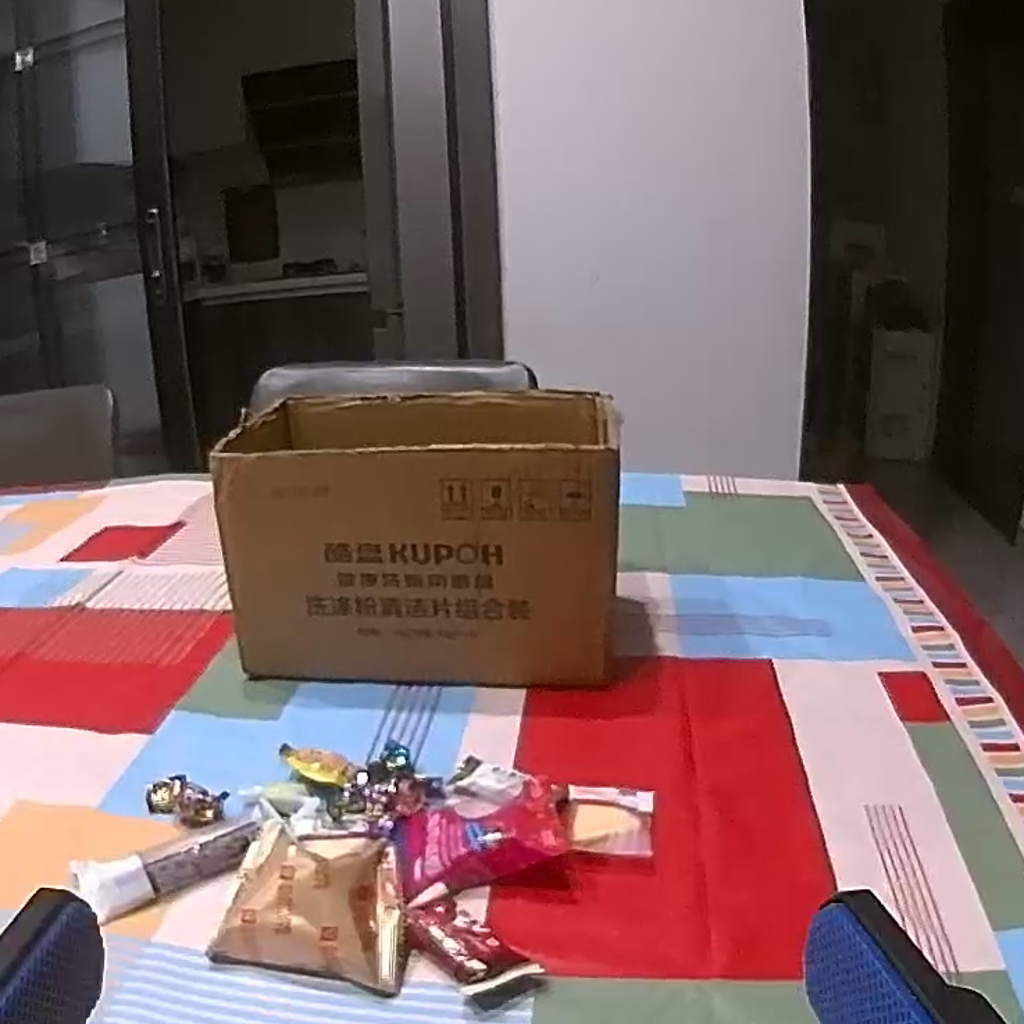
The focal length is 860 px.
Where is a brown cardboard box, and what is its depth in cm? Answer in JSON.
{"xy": [399, 538], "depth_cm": 47.8}
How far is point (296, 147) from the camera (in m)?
3.454
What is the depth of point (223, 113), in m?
3.297
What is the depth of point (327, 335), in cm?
356.6
